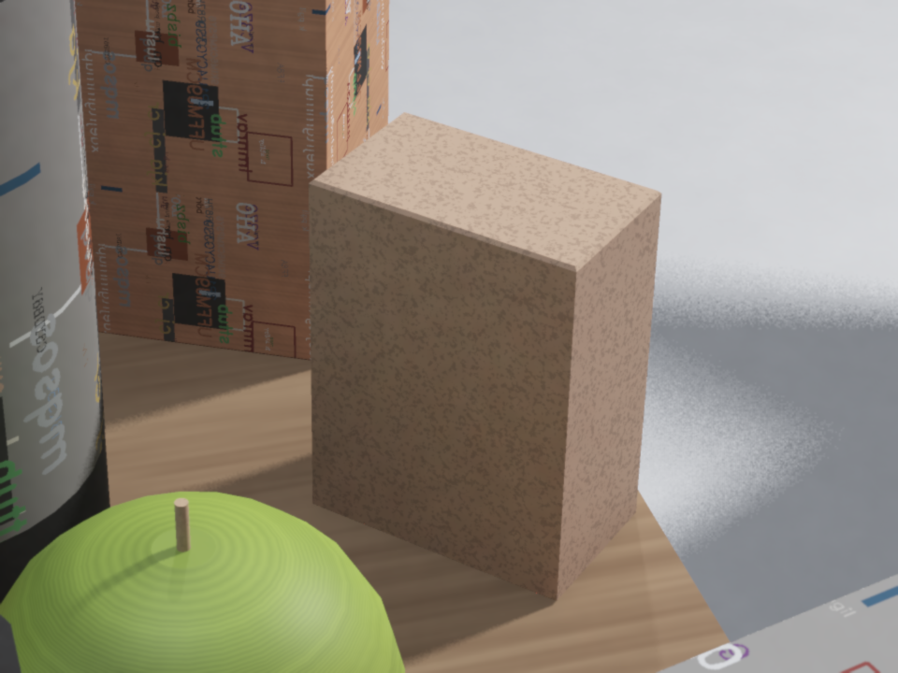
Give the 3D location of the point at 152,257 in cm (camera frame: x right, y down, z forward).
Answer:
(-7.4, -2.0, 60.0)

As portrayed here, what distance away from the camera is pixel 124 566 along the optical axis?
0.424 meters

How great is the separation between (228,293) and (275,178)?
3.7cm

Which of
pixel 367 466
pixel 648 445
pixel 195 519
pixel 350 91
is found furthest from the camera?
pixel 648 445

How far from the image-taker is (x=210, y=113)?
1.882ft

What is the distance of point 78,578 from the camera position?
1.395 feet

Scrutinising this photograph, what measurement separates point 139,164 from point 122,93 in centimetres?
1.9

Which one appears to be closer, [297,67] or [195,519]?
[195,519]

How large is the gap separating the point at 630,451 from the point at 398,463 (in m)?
0.053

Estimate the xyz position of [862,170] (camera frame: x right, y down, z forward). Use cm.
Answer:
(34.5, -13.8, 200.1)

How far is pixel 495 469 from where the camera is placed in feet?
1.710

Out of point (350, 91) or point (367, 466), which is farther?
point (350, 91)

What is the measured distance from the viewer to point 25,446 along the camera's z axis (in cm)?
47.5

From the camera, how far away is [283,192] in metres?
0.582

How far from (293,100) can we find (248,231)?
40 millimetres

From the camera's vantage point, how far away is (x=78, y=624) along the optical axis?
418mm

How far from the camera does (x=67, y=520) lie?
49.6 cm

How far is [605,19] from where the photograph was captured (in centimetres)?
222.8

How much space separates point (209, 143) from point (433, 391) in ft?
0.324

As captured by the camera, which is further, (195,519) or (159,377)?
(159,377)

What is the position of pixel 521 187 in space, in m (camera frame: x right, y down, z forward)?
(0.015, -0.032, 0.509)

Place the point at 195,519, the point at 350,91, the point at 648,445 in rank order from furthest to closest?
the point at 648,445, the point at 350,91, the point at 195,519

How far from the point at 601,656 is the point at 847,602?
0.234m
